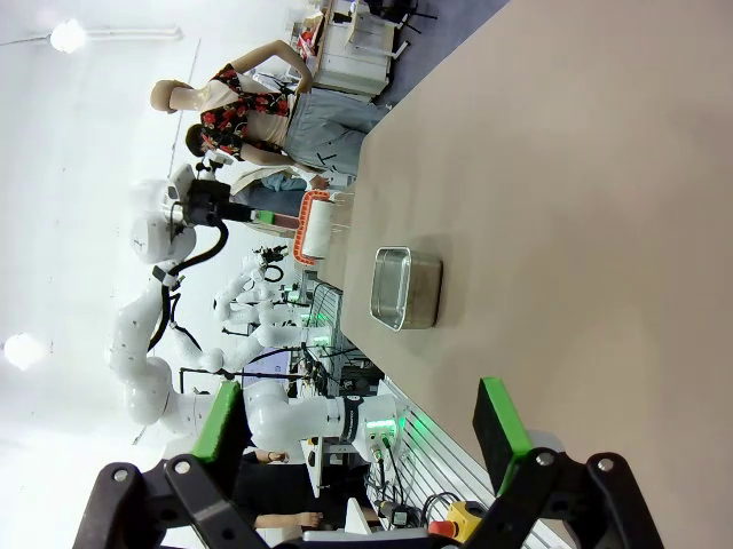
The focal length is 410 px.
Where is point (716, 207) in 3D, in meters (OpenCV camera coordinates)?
(0.232, -0.049, 0.203)

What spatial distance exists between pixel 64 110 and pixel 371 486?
5.607 m

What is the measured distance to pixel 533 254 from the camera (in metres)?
0.407

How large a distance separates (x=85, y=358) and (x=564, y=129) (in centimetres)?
564.3

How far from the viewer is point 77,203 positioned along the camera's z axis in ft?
13.870

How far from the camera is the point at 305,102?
61.40 inches

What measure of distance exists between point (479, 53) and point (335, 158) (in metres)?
1.231

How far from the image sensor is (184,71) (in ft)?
14.628

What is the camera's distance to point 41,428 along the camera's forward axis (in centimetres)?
352.3

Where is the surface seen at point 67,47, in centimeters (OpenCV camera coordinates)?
(-268.2, -209.3, 256.5)

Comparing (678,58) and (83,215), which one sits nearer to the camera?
(678,58)

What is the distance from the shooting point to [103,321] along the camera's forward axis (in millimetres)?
4465

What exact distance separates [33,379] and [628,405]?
19.976 feet

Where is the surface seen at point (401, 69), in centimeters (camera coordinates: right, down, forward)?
(34.4, -215.4, 383.0)

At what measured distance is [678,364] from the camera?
0.225 meters

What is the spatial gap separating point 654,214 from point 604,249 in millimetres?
60

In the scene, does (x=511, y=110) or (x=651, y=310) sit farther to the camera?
(x=511, y=110)

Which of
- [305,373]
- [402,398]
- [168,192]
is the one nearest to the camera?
[168,192]

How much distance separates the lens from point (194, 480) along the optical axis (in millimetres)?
84

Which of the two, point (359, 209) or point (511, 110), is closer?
point (511, 110)

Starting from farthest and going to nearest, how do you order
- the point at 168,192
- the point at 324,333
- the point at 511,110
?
the point at 324,333, the point at 168,192, the point at 511,110

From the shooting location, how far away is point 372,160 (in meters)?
1.063

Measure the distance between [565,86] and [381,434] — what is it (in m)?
0.924
